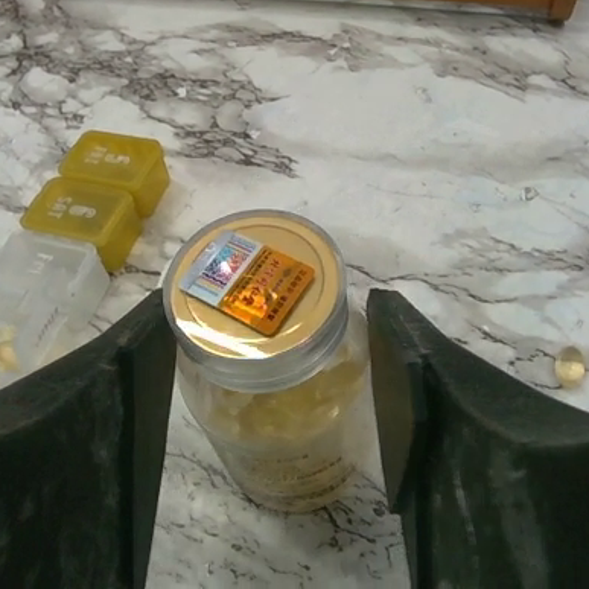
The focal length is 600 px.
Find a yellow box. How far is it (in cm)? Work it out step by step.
Pixel: (75, 209)
Edges: (40, 192), (135, 240)
Span in pixels = √((135 - 40)² + (240 - 192)²) = 106 px
Physical span ≈ 4.4 cm
Distance from the camera = focal length · physical span / span in pixels = 600 · 4.4 / 106 = 24.9 cm
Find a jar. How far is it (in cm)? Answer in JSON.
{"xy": [280, 399], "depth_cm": 12.8}
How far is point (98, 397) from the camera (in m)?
0.083
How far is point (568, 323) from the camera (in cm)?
21.8
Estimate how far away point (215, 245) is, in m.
0.134
